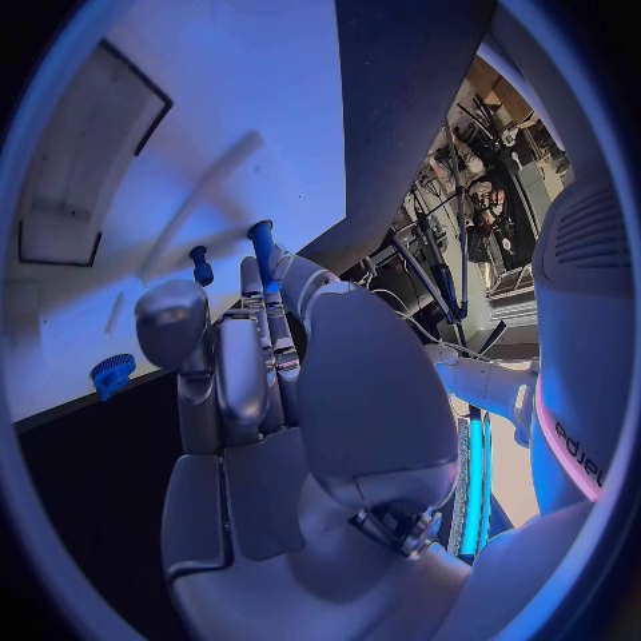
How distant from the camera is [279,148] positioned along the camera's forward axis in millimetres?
86

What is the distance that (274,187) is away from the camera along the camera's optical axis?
110mm

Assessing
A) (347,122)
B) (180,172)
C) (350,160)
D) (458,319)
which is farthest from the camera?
(458,319)

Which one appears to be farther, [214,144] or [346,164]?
[346,164]

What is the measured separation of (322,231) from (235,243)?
12.9 cm

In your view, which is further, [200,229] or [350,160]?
[350,160]

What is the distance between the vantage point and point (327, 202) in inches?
6.77

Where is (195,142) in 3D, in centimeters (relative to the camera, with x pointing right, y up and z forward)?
(-5.3, 6.3, 5.4)

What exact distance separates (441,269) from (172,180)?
744 mm

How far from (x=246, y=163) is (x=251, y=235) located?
0.053 meters

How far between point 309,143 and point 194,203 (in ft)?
0.250

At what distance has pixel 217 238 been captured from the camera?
4.43 inches

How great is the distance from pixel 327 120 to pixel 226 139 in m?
0.062

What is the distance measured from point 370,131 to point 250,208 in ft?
0.352

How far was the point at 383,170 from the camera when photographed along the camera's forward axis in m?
0.172

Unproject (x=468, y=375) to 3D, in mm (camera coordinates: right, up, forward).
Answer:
(359, -105, 327)

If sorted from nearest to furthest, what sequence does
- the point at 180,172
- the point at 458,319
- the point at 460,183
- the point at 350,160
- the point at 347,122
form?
1. the point at 180,172
2. the point at 347,122
3. the point at 350,160
4. the point at 460,183
5. the point at 458,319

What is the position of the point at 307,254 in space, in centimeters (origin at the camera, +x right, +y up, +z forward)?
(-1.3, 8.1, 26.7)

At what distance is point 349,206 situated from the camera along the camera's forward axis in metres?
0.210

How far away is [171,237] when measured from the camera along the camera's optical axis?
84 mm

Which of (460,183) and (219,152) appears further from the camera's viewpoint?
(460,183)

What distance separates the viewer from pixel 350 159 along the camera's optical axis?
13.0 centimetres

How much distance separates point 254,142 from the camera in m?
0.073
